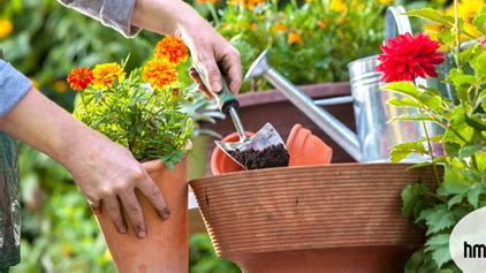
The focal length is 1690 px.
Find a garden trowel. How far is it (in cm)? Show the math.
Location: (252, 145)
Edge pixels: (194, 65), (273, 166)
Span in pixels = √((273 - 194)² + (166 - 65)²) = 128 px
Physical span ≈ 21.0 cm
Depth = focal length · physical span / span in pixels = 1690 · 21.0 / 128 = 277.3 cm
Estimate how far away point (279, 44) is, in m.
3.73
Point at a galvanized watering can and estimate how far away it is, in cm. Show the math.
Location: (362, 100)
Edge pixels: (256, 59), (433, 133)
Span in pixels = √((433 - 256)² + (133 - 59)²) = 192 px
Physical span ≈ 37.1 cm
Depth = focal length · physical span / span in pixels = 1690 · 37.1 / 192 = 326.6 cm
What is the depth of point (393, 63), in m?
2.56
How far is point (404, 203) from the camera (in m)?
2.51
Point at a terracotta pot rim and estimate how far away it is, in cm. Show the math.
Location: (302, 167)
Edge pixels: (189, 181), (415, 162)
Span in pixels = √((415 - 189)² + (181 - 162)²) = 227 px
Physical span ≈ 34.1 cm
Depth = focal length · physical span / span in pixels = 1690 · 34.1 / 227 = 253.9 cm
